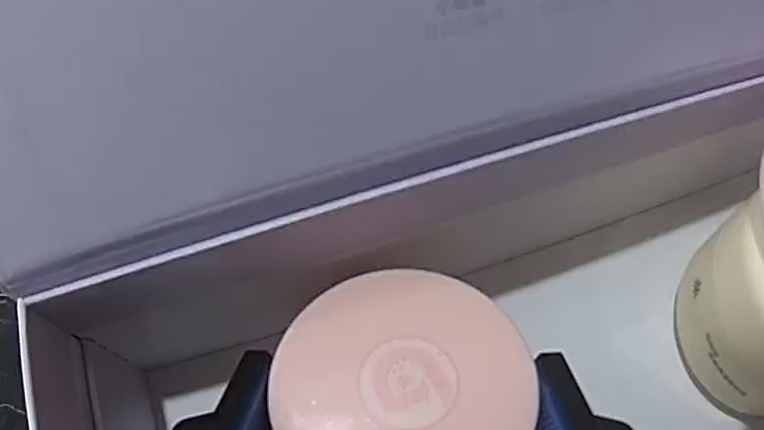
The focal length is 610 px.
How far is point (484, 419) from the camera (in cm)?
10.3
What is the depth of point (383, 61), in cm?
9.5
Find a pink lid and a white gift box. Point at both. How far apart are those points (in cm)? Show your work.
Pink lid: at (401, 408), depth ≈ 10.4 cm
White gift box: at (98, 408), depth ≈ 10.8 cm
Offset across the image ≈ 6.2 cm
Depth offset = 10.8 - 10.4 = 0.4 cm
Straight-line distance = √(offset across the image² + depth offset²) = √(6.2² + 0.4²) = 6.2 cm
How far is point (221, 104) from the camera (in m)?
0.091
